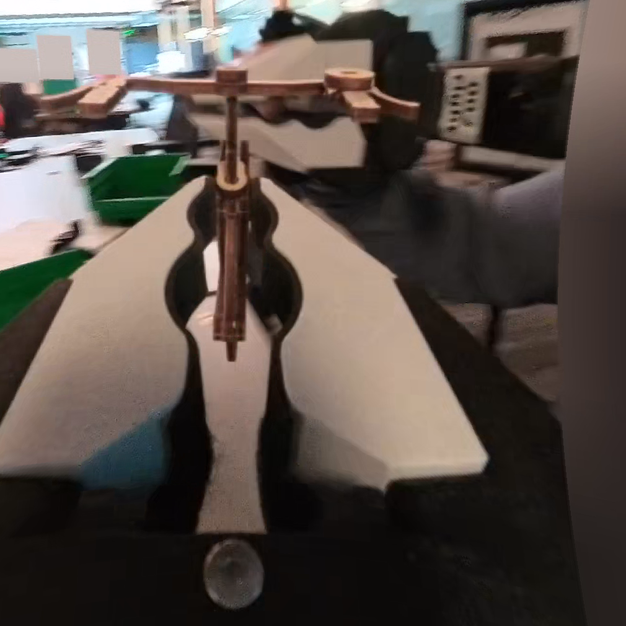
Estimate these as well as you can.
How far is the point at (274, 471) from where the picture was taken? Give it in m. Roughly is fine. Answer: Approx. 0.48 meters
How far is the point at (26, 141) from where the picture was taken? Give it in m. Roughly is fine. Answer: Approx. 2.35 meters
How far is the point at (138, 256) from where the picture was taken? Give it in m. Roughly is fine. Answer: Approx. 0.10 meters
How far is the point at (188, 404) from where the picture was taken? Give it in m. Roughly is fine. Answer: Approx. 0.07 meters
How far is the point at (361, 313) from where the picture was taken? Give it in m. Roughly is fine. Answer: Approx. 0.09 meters
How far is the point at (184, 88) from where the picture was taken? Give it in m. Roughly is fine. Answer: Approx. 0.11 meters
